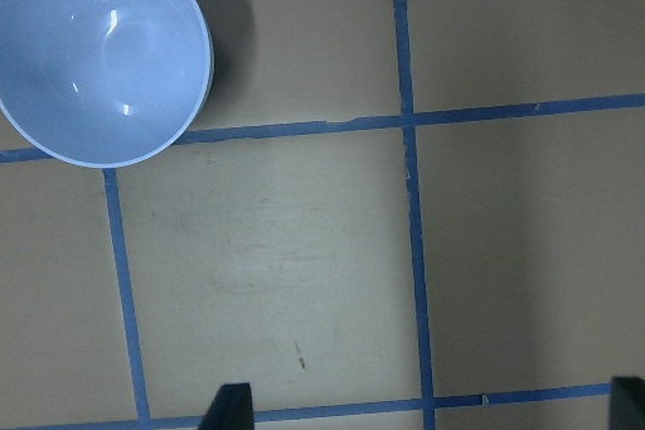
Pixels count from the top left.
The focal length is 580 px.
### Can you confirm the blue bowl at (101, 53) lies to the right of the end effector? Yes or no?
No

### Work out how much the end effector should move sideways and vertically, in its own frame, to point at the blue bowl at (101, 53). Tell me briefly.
Shift 22.7 centimeters left and 12.3 centimeters up.

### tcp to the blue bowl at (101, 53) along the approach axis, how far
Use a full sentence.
The approach-axis offset between the TCP and the blue bowl at (101, 53) is 29.6 centimeters.

